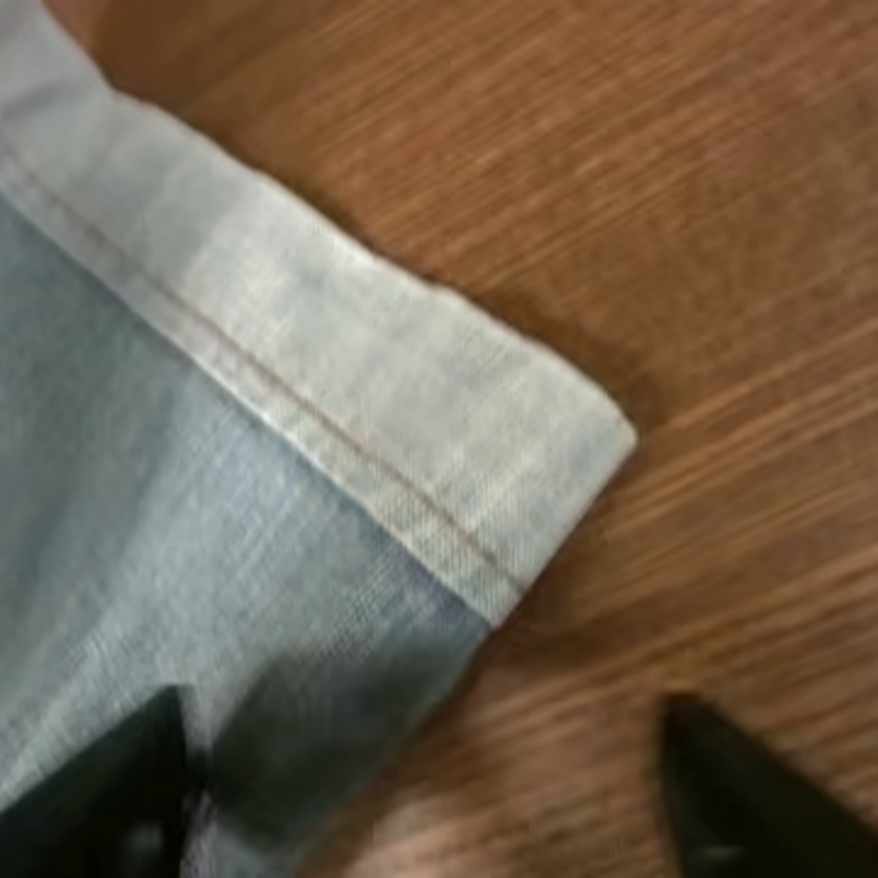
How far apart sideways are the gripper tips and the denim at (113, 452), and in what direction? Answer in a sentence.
The side-to-side move that centers the gripper on the denim at (113, 452) is 5.7 cm to the left.
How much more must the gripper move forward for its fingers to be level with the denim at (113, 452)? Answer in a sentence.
Along the tool axis, the denim at (113, 452) sits beyond the tool tip by 5.0 cm.
